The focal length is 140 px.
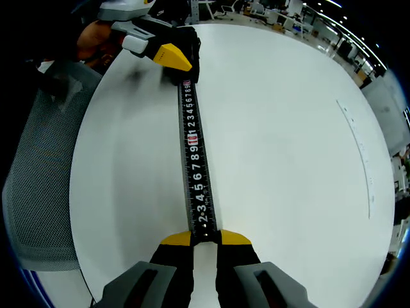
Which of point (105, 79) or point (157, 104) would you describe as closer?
point (157, 104)

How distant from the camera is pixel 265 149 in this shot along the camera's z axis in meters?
0.144

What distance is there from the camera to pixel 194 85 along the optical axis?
6.43 inches

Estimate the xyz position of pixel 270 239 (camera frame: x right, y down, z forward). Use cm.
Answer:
(6.9, 8.2, 11.8)

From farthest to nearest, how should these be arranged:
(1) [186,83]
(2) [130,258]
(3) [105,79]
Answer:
1. (3) [105,79]
2. (1) [186,83]
3. (2) [130,258]

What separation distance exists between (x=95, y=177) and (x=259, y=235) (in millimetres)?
216

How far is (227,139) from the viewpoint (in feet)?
0.484

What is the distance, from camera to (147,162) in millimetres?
142

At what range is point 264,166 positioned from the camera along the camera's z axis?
5.46 inches

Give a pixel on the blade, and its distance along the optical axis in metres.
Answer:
(194,154), 0.127 metres

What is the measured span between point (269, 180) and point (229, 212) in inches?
2.13

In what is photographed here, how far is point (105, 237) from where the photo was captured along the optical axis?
0.118m

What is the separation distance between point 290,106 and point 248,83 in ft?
0.236

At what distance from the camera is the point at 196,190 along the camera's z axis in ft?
0.381

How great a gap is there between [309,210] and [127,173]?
8.80 inches

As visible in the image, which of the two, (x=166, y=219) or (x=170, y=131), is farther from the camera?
(x=170, y=131)

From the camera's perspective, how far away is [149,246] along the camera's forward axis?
0.387 ft

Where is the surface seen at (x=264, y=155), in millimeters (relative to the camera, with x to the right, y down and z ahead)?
(65, -8, 142)
